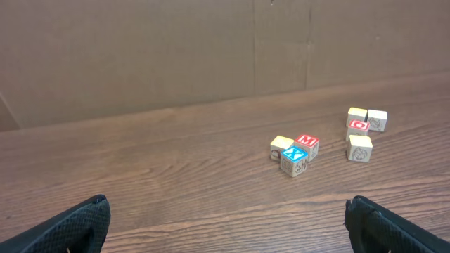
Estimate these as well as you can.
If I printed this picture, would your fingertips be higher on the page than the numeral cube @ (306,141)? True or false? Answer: false
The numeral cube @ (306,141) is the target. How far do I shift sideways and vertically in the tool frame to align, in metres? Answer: right by 0.132 m, then down by 0.113 m
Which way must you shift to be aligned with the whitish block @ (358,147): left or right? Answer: right
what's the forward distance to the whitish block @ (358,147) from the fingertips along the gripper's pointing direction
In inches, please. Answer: approximately 9.1 in
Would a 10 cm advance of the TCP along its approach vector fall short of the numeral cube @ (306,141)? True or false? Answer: true
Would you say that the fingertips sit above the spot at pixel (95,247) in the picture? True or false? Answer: true
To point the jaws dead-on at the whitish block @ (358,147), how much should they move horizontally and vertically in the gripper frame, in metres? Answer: right by 0.206 m, then down by 0.111 m
